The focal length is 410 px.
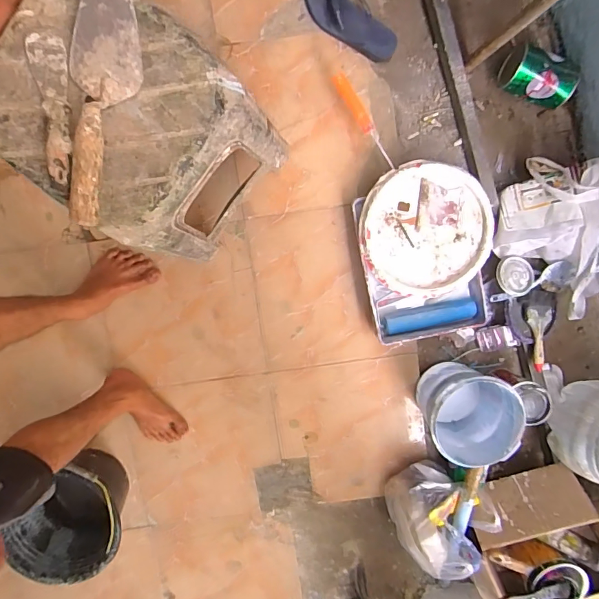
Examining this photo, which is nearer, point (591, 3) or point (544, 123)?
point (591, 3)

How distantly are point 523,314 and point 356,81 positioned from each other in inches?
27.84

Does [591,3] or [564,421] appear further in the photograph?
[564,421]

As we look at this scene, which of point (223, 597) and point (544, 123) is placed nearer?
point (544, 123)

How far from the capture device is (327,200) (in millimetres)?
1026

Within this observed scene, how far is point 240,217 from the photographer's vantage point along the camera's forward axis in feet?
3.404

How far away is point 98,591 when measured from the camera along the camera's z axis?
1.200 meters

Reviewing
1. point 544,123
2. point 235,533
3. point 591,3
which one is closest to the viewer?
point 591,3

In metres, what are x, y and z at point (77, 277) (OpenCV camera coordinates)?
(-0.567, -0.057, 1.055)

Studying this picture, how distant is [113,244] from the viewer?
1.044 meters

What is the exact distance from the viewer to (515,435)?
0.968m

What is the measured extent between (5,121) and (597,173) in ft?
3.618

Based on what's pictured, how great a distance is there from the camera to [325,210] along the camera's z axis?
1.030 meters

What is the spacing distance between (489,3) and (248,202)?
732 mm

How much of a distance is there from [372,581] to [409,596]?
0.108 metres

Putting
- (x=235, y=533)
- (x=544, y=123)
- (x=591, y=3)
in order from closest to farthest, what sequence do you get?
(x=591, y=3) < (x=544, y=123) < (x=235, y=533)

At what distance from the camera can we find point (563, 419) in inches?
40.62

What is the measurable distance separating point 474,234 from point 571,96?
37.8 centimetres

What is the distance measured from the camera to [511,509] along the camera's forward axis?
42.17 inches

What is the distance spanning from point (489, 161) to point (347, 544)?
1106 mm

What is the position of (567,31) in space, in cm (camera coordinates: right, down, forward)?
(60.9, -60.9, 93.8)

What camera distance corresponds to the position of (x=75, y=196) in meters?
0.491

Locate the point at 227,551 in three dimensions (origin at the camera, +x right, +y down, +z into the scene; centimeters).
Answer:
(-20.7, 72.6, 118.8)
